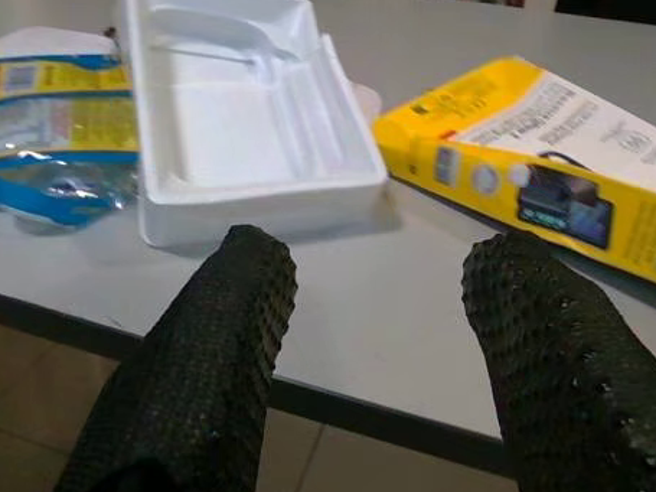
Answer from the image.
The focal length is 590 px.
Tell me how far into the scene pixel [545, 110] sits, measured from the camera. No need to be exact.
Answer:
about 32 centimetres
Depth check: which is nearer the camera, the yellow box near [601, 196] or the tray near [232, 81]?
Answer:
the yellow box
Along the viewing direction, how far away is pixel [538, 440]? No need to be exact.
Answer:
about 7 centimetres
